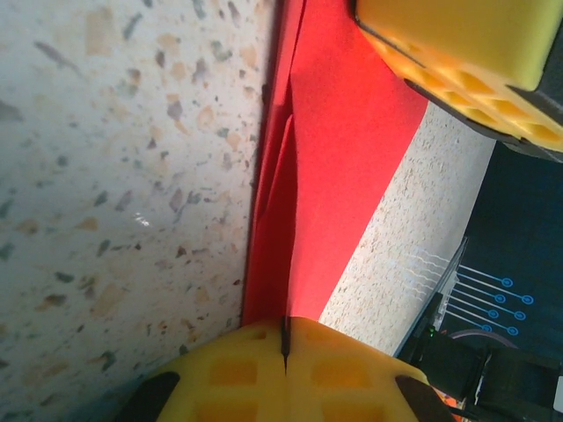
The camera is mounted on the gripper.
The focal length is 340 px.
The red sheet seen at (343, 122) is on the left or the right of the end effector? right
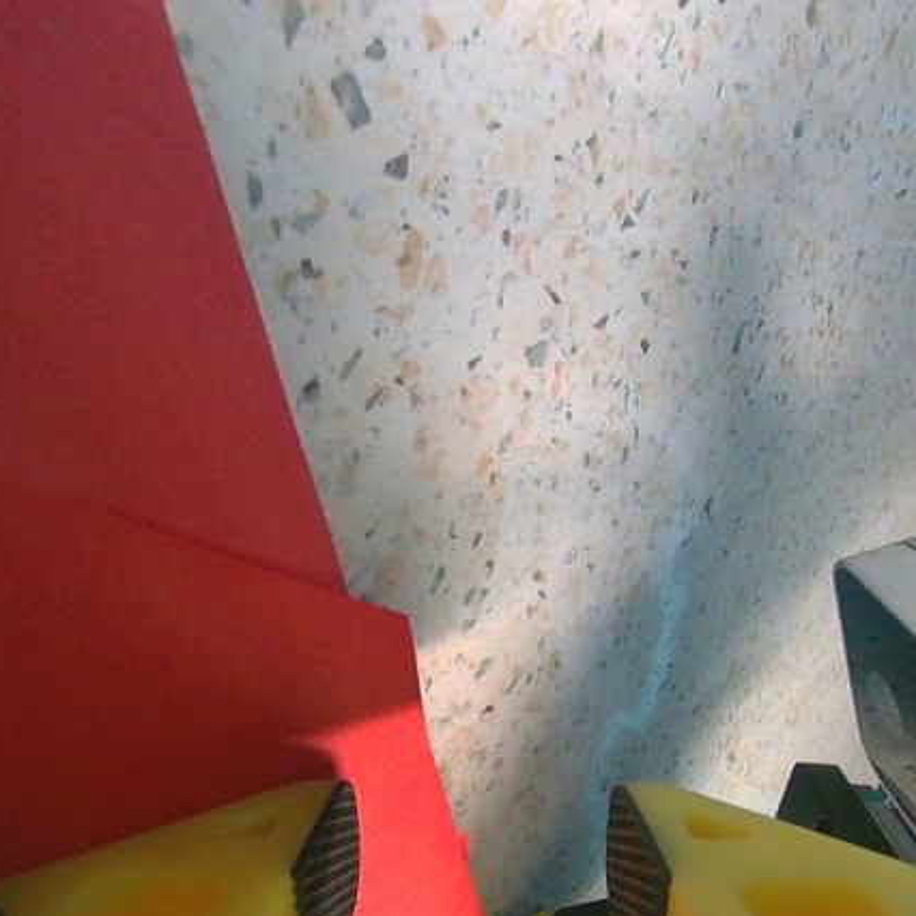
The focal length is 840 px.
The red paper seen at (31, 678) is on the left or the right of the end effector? left
